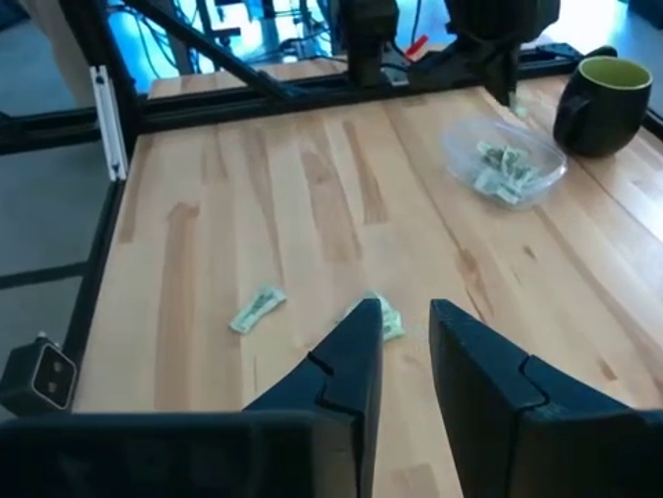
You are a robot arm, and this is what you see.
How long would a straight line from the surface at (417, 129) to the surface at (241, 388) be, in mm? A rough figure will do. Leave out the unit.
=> 440
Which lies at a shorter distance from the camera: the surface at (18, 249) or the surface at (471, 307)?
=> surface at (471, 307)
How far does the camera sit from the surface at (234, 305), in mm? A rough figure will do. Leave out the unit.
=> 453
